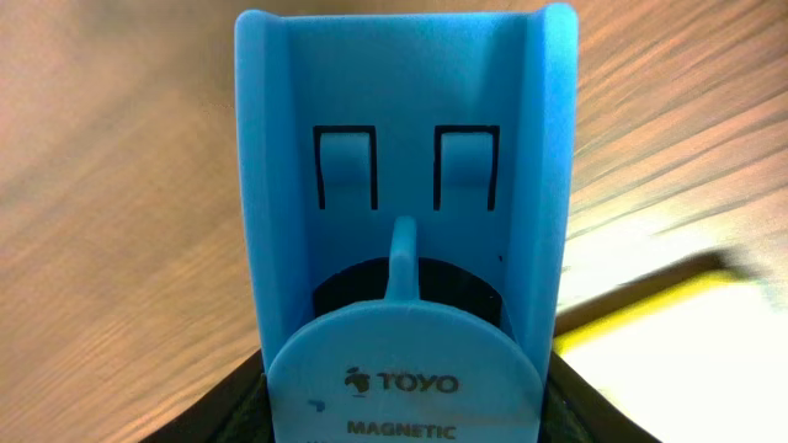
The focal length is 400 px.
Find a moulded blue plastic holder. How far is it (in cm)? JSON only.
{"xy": [406, 110], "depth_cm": 7.2}
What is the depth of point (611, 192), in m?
0.17
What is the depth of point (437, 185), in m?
0.08
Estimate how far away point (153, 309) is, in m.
0.23
